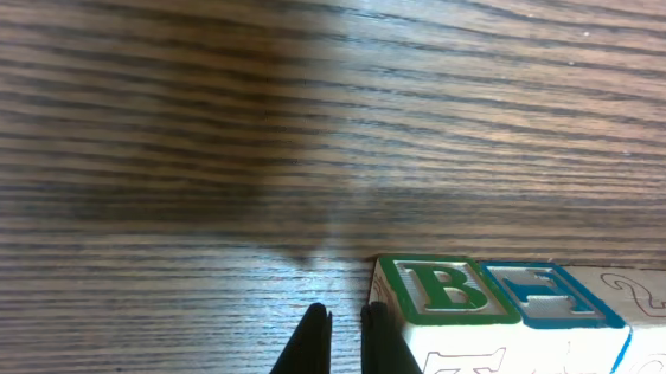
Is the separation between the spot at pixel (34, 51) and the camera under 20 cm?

yep

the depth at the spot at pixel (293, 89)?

9.0 cm

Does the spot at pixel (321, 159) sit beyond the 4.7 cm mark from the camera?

yep

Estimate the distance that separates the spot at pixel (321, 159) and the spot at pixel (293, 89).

1.8 cm

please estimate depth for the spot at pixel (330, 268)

10.9 cm

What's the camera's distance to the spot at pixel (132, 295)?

10.4 cm

